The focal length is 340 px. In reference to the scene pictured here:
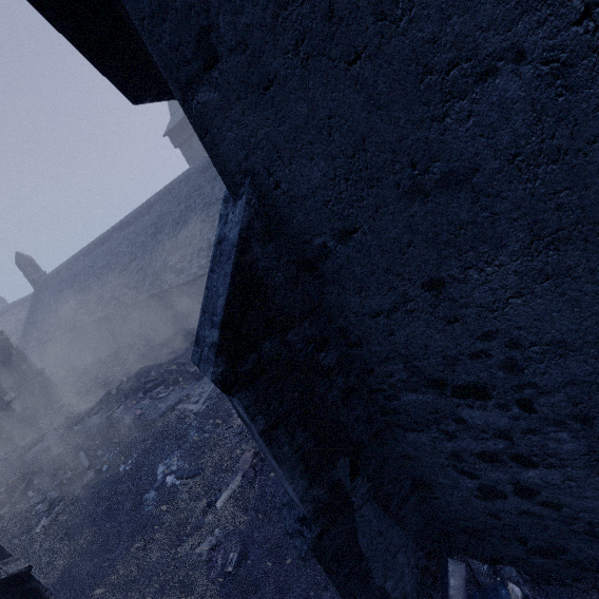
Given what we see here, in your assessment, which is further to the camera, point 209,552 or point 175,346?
point 175,346

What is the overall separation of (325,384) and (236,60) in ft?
8.09

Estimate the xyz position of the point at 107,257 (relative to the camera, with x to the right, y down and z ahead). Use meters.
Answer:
(-17.48, -3.77, 31.03)

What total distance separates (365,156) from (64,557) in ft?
33.2

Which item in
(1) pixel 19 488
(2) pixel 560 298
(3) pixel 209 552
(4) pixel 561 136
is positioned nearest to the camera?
(4) pixel 561 136

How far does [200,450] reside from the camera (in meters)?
8.66

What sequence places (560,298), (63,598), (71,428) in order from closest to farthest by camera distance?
1. (560,298)
2. (63,598)
3. (71,428)

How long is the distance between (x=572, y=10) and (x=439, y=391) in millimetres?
2447

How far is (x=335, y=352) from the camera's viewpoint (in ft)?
9.84

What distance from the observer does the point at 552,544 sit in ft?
10.4

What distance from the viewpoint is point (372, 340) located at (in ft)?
9.38

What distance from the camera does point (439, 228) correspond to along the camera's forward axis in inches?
84.9

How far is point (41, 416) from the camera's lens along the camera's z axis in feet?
64.0

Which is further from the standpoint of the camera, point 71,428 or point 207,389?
point 71,428

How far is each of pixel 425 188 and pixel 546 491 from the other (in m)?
2.84

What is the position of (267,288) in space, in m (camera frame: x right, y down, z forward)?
(-0.25, -0.08, 2.62)

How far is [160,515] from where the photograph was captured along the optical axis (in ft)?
24.3

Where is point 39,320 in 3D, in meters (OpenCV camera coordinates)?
(-29.71, 2.38, 39.04)

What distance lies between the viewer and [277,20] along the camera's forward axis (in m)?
1.97

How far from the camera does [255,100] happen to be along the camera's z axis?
227 cm

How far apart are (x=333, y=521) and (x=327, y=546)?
218mm

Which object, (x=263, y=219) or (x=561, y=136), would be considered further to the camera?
(x=263, y=219)

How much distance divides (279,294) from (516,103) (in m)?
1.84
